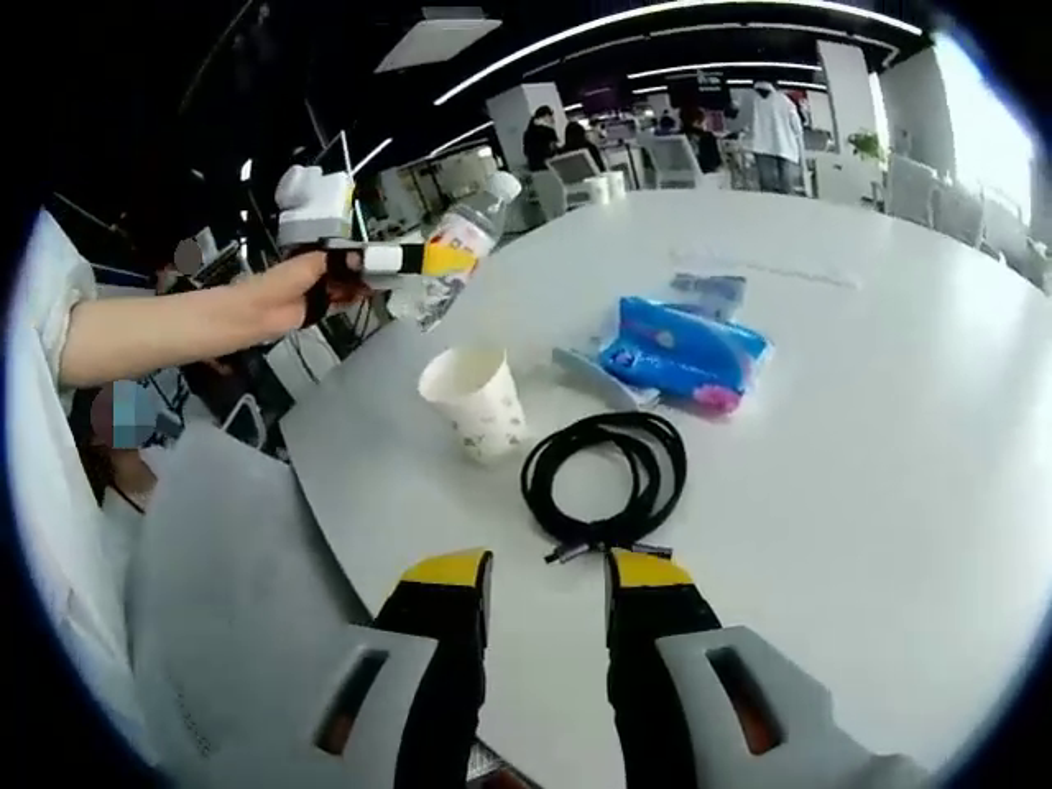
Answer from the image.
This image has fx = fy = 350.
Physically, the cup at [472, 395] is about 9 centimeters in length.
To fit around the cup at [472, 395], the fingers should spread 5 centimeters.
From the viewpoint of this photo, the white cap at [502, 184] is 29 centimeters away.
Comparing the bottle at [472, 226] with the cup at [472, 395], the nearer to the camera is the cup.
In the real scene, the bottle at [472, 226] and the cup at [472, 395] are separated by 17 centimeters, point to point.
